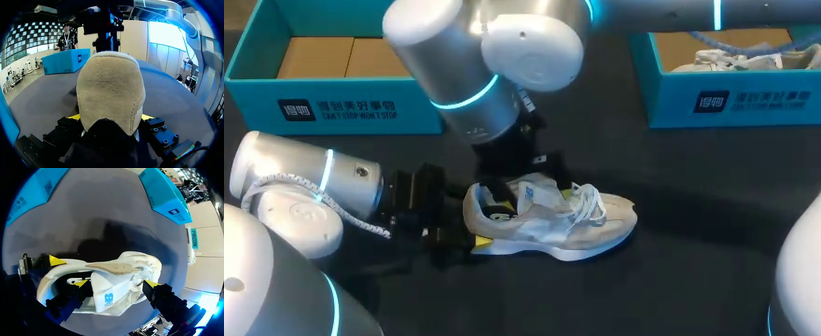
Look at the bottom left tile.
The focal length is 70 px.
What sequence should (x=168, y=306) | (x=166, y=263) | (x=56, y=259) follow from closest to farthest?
1. (x=168, y=306)
2. (x=56, y=259)
3. (x=166, y=263)

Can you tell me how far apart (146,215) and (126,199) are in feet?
0.320

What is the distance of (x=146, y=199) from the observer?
24.8 centimetres

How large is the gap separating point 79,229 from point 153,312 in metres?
0.525

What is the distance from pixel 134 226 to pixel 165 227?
209mm

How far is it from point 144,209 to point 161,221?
11.6 cm

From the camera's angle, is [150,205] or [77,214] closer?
[77,214]

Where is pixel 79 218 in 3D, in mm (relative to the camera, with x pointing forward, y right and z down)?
(155, -97, -92)

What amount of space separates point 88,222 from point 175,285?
631mm

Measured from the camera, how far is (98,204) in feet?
0.568

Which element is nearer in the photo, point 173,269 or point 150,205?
point 150,205

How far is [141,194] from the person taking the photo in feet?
0.780

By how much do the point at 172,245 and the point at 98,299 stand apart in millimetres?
440

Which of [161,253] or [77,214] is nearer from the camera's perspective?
[77,214]

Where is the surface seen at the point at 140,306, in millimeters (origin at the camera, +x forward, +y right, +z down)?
(242, 101, 221)

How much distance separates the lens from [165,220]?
30.3cm

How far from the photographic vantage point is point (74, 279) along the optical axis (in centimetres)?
11.8

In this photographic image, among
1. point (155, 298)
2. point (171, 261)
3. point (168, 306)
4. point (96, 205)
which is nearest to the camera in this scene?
point (168, 306)

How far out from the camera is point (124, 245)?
20.5cm

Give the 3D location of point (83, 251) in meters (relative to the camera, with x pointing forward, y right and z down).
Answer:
(0.164, -0.079, -0.007)

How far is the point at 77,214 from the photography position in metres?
0.153

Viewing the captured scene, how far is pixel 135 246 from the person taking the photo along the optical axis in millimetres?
221

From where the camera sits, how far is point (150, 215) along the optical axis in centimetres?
25.1
